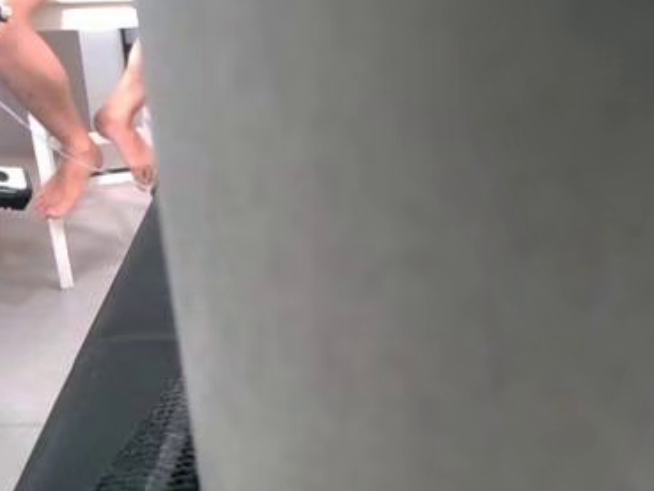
estimated depth of the spot at [94, 360] - 37.0 centimetres.
estimated depth of the spot at [608, 369] - 4.6 centimetres.
estimated depth of the spot at [530, 100] - 4.0 centimetres.
